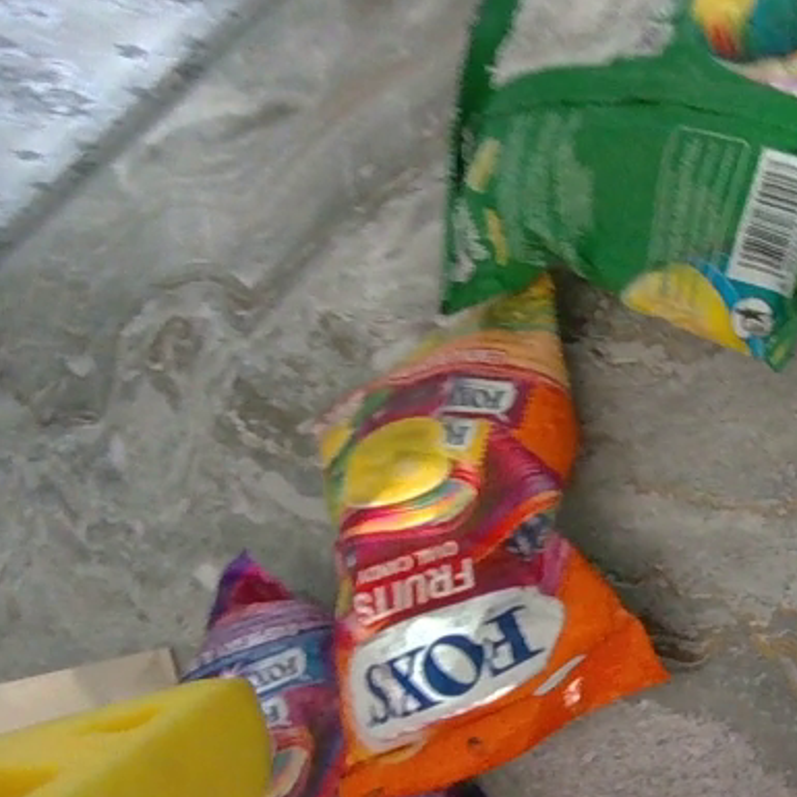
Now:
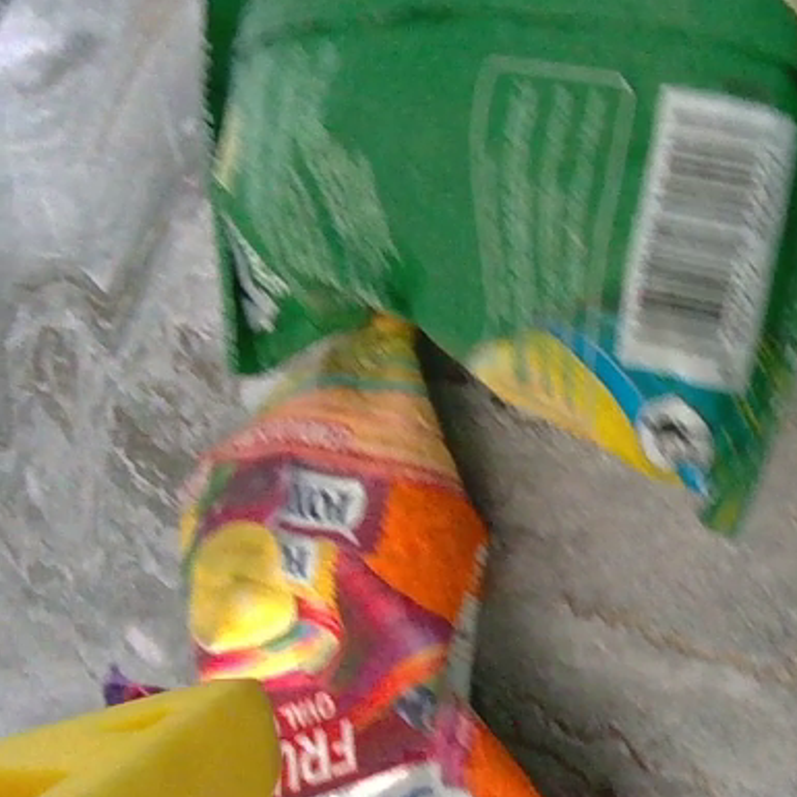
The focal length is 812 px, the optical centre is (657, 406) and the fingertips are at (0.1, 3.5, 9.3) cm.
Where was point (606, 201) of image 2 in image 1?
[731, 196]
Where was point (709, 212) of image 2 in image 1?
[780, 206]
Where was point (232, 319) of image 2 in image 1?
[444, 274]
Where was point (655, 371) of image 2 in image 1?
[747, 282]
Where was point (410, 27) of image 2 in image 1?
[629, 106]
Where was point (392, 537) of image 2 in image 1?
[530, 419]
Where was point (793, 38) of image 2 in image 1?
out of view
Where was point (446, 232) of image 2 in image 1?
[633, 210]
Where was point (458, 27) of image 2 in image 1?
[658, 109]
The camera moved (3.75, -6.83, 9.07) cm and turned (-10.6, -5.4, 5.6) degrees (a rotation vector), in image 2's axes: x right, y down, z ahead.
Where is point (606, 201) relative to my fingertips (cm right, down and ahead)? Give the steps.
In image 1: (731, 196)
Lens distortion: small
With the camera's turn undone = (731, 196) rotated by (10.6, 5.4, -5.6) degrees = (787, 11)
Parallax in y = 11 - 201 = -190 px
Pixels from centre = 11 - 406 = -395 px
Depth = (focal length * move down - pixels from centre * move ahead) / parallax = (812 * (-6.83) - (-395) * 9.07) / (-190) = (-5545.96 - (-3582.65)) / (-190) = -1963.31 / (-190) = 10.3 cm
Right of the camera = (x - centre x) * depth / focal length = (606 - 657) * 10.3 / 812 = -0.6 cm
Down from the camera = (y - centre y) * depth / focal length = (201 - 406) * 10.3 / 812 = -2.6 cm
Offset = (right, down, depth) - fingertips = (-0.6, -2.6, 10.3) - (0.1, 3.5, 9.3) = (-0.7, -6.1, 1.0) cm
Between the fingers? no
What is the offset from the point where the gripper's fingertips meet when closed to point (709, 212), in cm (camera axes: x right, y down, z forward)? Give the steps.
In image 1: (780, 206)
Lens distortion: small
With the camera's turn undone = (780, 206) rotated by (10.6, 5.4, -5.6) degrees = (841, 15)
Parallax in y = 15 - 212 = -197 px
Pixels from centre = 15 - 406 = -391 px
Depth = (focal length * move down - pixels from centre * move ahead) / parallax = (812 * (-6.83) - (-391) * 9.07) / (-197) = (-5545.96 - (-3546.37)) / (-197) = -1999.59 / (-197) = 10.2 cm
Right of the camera = (x - centre x) * depth / focal length = (709 - 657) * 10.2 / 812 = 0.7 cm
Down from the camera = (y - centre y) * depth / focal length = (212 - 406) * 10.2 / 812 = -2.4 cm
Offset = (right, down, depth) - fingertips = (0.7, -2.4, 10.2) - (0.1, 3.5, 9.3) = (0.6, -5.9, 0.9) cm
Between the fingers? no
